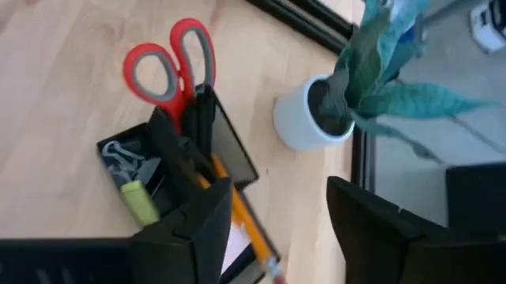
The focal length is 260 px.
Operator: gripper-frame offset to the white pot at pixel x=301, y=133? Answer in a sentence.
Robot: Using the gripper's own axes, the move from the fingertips to the white pot at pixel x=301, y=133 is 5.3 cm to the right, 5.3 cm down and 23.0 cm forward.
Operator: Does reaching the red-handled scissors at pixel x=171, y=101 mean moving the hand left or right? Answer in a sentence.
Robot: In the photo, the red-handled scissors at pixel x=171, y=101 is found to the left of the gripper.
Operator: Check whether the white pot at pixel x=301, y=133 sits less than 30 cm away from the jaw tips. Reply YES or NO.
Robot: YES
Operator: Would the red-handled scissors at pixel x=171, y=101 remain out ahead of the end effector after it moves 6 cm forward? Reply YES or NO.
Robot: YES
